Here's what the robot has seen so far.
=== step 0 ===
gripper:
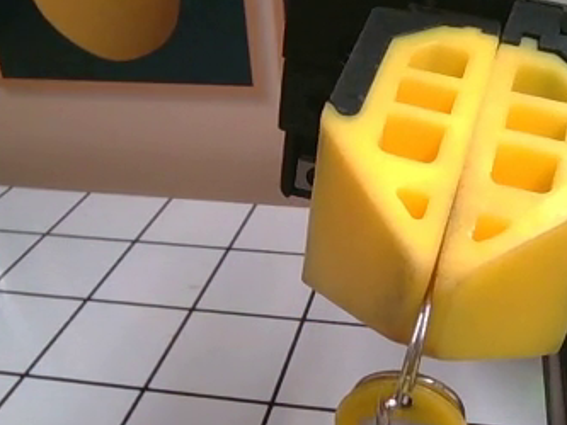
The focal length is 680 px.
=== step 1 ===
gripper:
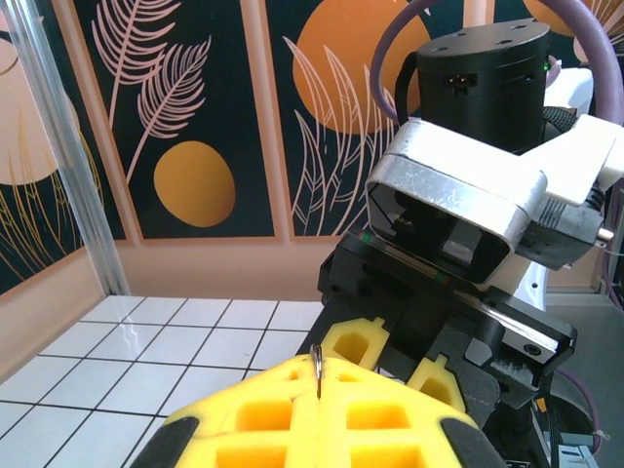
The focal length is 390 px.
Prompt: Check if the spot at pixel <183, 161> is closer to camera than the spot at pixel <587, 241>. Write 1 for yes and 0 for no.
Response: 0

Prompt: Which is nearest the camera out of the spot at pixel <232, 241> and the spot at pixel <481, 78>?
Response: Comparing how far the spot at pixel <232, 241> and the spot at pixel <481, 78> are from the camera, the nearer is the spot at pixel <481, 78>.

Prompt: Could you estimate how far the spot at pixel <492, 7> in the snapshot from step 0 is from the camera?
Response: The camera depth at the spot at pixel <492, 7> in the snapshot from step 0 is 14.3 centimetres.

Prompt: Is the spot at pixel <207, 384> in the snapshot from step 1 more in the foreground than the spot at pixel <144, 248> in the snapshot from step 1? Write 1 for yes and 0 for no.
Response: 1

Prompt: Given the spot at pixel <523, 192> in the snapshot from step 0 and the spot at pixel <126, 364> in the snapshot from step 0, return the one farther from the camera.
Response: Given the spot at pixel <523, 192> in the snapshot from step 0 and the spot at pixel <126, 364> in the snapshot from step 0, the farther one from the lens is the spot at pixel <126, 364> in the snapshot from step 0.

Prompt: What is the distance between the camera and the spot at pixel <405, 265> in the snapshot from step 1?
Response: The camera is separated from the spot at pixel <405, 265> in the snapshot from step 1 by 15.5 centimetres.

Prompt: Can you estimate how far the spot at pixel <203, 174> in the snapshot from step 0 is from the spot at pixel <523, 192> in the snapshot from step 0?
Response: From the spot at pixel <523, 192> in the snapshot from step 0 to the spot at pixel <203, 174> in the snapshot from step 0 it is 74.5 centimetres.

